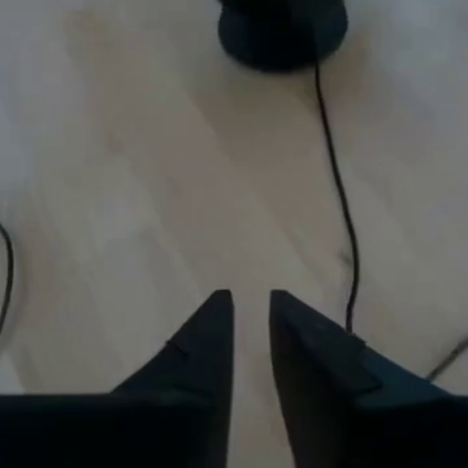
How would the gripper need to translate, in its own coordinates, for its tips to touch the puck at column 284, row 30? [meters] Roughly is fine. right: 0.02, up: 0.08, forward: 0.14
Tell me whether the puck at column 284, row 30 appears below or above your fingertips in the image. above
